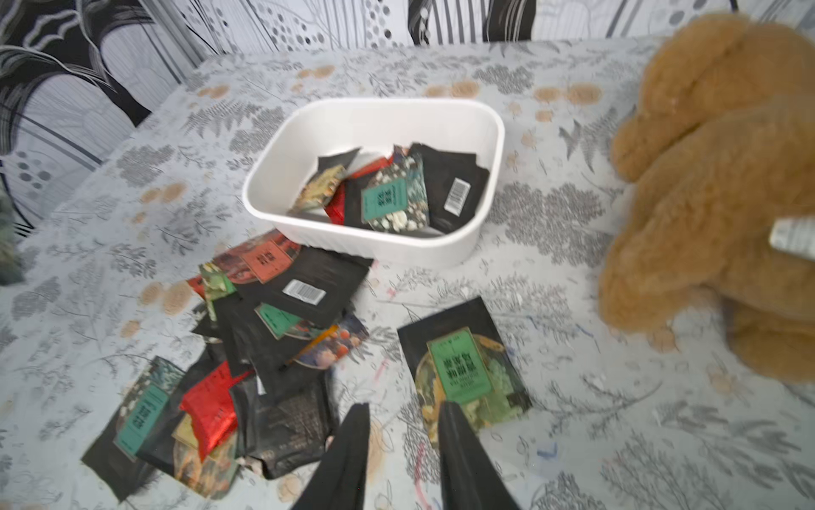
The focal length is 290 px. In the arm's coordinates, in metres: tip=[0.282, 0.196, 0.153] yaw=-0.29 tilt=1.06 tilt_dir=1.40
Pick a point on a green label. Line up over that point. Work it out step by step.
Green label: pixel (454, 351)
Spot straight below the gripper: (444, 440)
Offset right in the image ≈ 0.012 m
Offset up in the image ≈ 0.058 m
Image right, in the arm's axes = (cos(yaw), sin(yaw)) = (cos(-0.29), sin(-0.29)) = (0.958, -0.286)
Image up, in the arm's axes = (-sin(yaw), cos(yaw)) = (0.286, 0.958)
Move = offset right · image right + offset up · image up = 0.012 · (0.958, -0.286) + 0.058 · (0.286, 0.958) = (0.028, 0.052) m
Target = tip + move = (0.282, 0.196) + (0.028, 0.052) = (0.310, 0.248) m
Length of the move = √(0.028² + 0.052²) = 0.059 m
Already lined up (within 0.02 m)? 0.059 ≥ 0.02, so no
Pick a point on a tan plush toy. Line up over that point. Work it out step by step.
Tan plush toy: pixel (734, 69)
Spot straight below the gripper: (444, 440)
Offset right in the image ≈ 0.222 m
Offset up in the image ≈ 0.198 m
Image right, in the arm's axes = (cos(yaw), sin(yaw)) = (cos(-0.29), sin(-0.29)) = (0.958, -0.286)
Image up, in the arm's axes = (-sin(yaw), cos(yaw)) = (0.286, 0.958)
Move = offset right · image right + offset up · image up = 0.222 · (0.958, -0.286) + 0.198 · (0.286, 0.958) = (0.269, 0.126) m
Target = tip + move = (0.282, 0.196) + (0.269, 0.126) = (0.551, 0.322) m
Length of the move = √(0.269² + 0.126²) = 0.297 m
Already lined up (within 0.02 m)? 0.297 ≥ 0.02, so no
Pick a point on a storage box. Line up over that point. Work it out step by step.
Storage box: pixel (332, 126)
Spot straight below the gripper: (444, 440)
Offset right in the image ≈ -0.113 m
Offset up in the image ≈ 0.314 m
Image right, in the arm's axes = (cos(yaw), sin(yaw)) = (cos(-0.29), sin(-0.29)) = (0.958, -0.286)
Image up, in the arm's axes = (-sin(yaw), cos(yaw)) = (0.286, 0.958)
Move = offset right · image right + offset up · image up = -0.113 · (0.958, -0.286) + 0.314 · (0.286, 0.958) = (-0.018, 0.333) m
Target = tip + move = (0.282, 0.196) + (-0.018, 0.333) = (0.264, 0.529) m
Length of the move = √((-0.018)² + 0.333²) = 0.333 m
Already lined up (within 0.02 m)? 0.333 ≥ 0.02, so no
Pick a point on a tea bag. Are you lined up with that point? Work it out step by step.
Tea bag: pixel (394, 195)
Spot straight below the gripper: (444, 440)
Offset right in the image ≈ -0.031 m
Offset up in the image ≈ 0.190 m
Image right, in the arm's axes = (cos(yaw), sin(yaw)) = (cos(-0.29), sin(-0.29)) = (0.958, -0.286)
Image up, in the arm's axes = (-sin(yaw), cos(yaw)) = (0.286, 0.958)
Move = offset right · image right + offset up · image up = -0.031 · (0.958, -0.286) + 0.190 · (0.286, 0.958) = (0.025, 0.191) m
Target = tip + move = (0.282, 0.196) + (0.025, 0.191) = (0.307, 0.387) m
Length of the move = √(0.025² + 0.191²) = 0.193 m
Lined up (within 0.02 m)? 0.193 ≥ 0.02, so no
